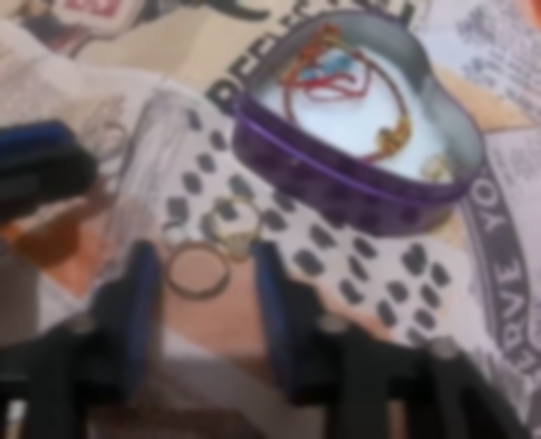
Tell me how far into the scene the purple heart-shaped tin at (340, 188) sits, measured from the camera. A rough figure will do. 13 centimetres
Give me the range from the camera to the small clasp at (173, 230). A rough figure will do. 13 centimetres
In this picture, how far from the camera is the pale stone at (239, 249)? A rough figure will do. 13 centimetres
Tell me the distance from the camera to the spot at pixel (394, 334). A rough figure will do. 13 centimetres
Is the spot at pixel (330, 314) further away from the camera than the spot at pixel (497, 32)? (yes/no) no
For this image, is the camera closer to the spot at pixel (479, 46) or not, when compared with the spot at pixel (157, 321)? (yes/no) no
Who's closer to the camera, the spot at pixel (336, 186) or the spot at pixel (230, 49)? the spot at pixel (336, 186)
